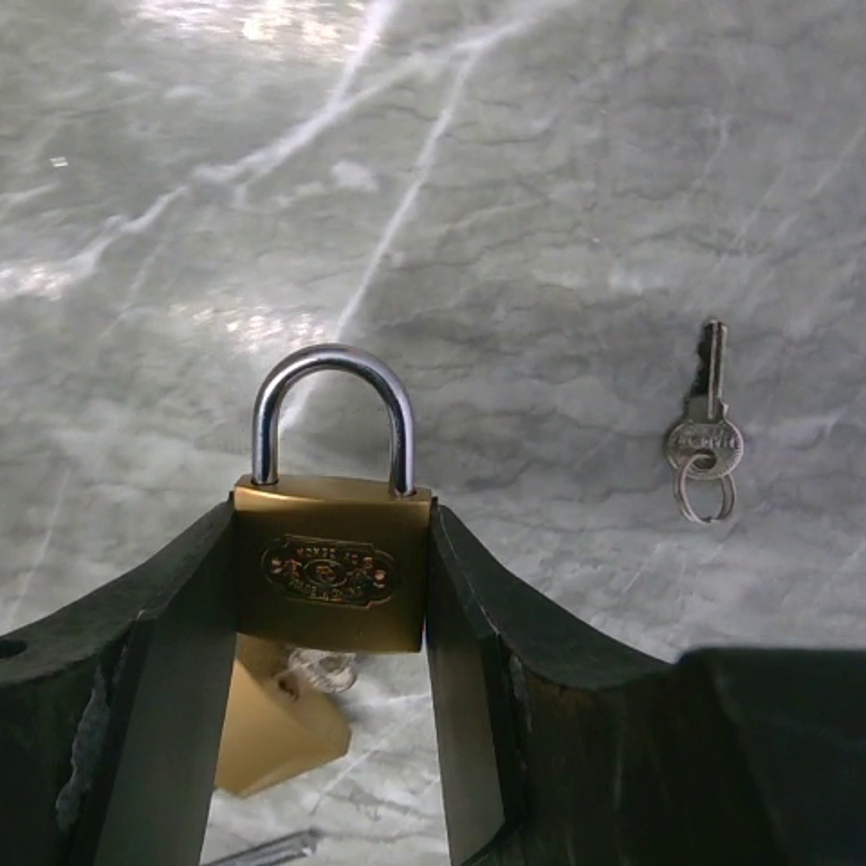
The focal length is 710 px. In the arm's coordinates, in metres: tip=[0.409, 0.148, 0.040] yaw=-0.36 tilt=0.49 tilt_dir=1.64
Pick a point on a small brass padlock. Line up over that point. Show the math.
Small brass padlock: pixel (331, 567)
Going straight down, the gripper lands at: (332, 517)
Gap right in the picture ≈ 0.004 m
Gap up in the picture ≈ -0.002 m
Picture right, in the arm's axes = (cos(yaw), sin(yaw)) = (cos(-0.36), sin(-0.36)) = (0.936, -0.352)
Picture up, in the arm's axes = (-sin(yaw), cos(yaw)) = (0.352, 0.936)
Move = gap right × picture right + gap up × picture up = 0.004 × (0.936, -0.352) + (-0.002) × (0.352, 0.936) = (0.003, -0.003) m
New position = tip + move = (0.409, 0.148) + (0.003, -0.003) = (0.412, 0.145) m
Length of the move = √(0.003² + (-0.003)²) = 0.004 m
Lined up to begin with (within 0.02 m)? 0.004 < 0.02, so yes
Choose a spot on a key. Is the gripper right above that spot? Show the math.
Key: pixel (702, 432)
Going straight down, the gripper lands at: (332, 517)
Gap right in the picture ≈ 0.074 m
Gap up in the picture ≈ 0.015 m
Picture right, in the arm's axes = (cos(yaw), sin(yaw)) = (cos(-0.36), sin(-0.36)) = (0.936, -0.352)
Picture up, in the arm's axes = (-sin(yaw), cos(yaw)) = (0.352, 0.936)
Move = gap right × picture right + gap up × picture up = 0.074 × (0.936, -0.352) + 0.015 × (0.352, 0.936) = (0.075, -0.012) m
New position = tip + move = (0.409, 0.148) + (0.075, -0.012) = (0.484, 0.136) m
Length of the move = √(0.075² + (-0.012)²) = 0.076 m
Lined up (within 0.02 m)? 0.076 ≥ 0.02, so no
